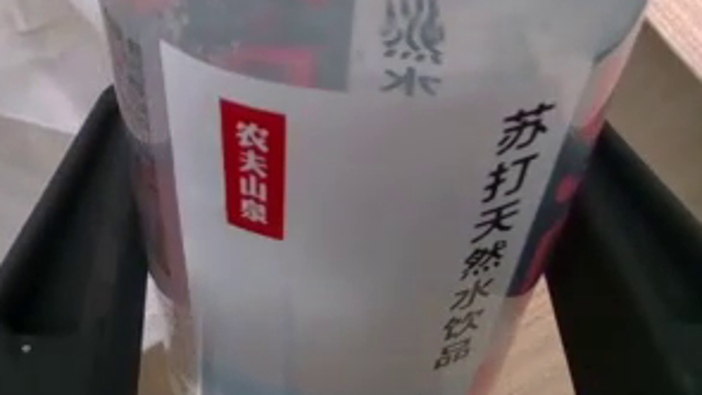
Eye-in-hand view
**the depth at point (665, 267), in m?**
0.090 m

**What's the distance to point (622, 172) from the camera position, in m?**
0.100 m

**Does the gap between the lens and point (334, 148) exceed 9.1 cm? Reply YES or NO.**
NO

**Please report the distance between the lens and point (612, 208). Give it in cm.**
9.6 cm

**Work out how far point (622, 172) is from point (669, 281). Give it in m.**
0.017 m

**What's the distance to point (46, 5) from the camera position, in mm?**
320 mm

